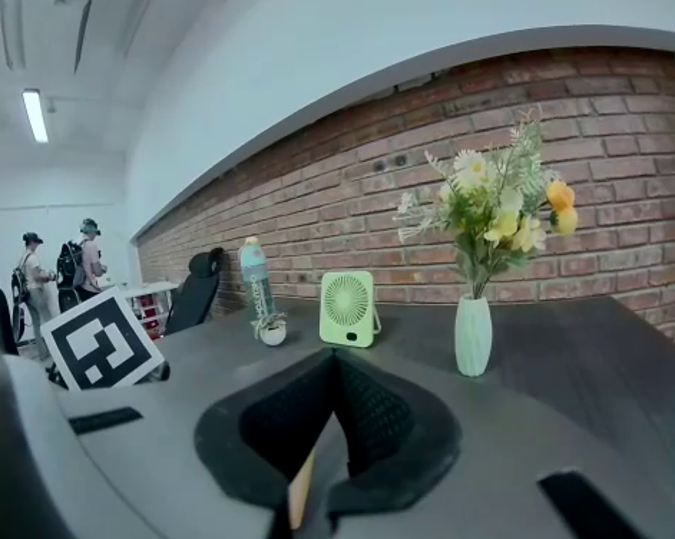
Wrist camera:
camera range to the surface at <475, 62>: 0.39m
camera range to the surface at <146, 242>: 2.46m
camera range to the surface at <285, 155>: 0.81m
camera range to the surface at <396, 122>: 0.56m
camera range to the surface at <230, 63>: 0.74m
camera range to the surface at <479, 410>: 0.23m
